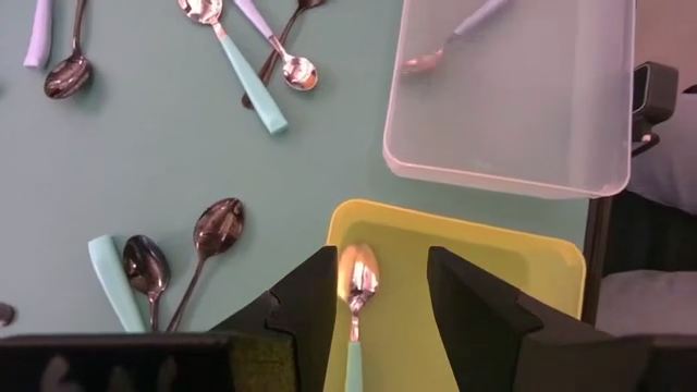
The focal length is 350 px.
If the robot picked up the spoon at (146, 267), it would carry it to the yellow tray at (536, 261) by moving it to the right in the frame.
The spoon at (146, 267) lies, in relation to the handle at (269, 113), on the left side of it in the image.
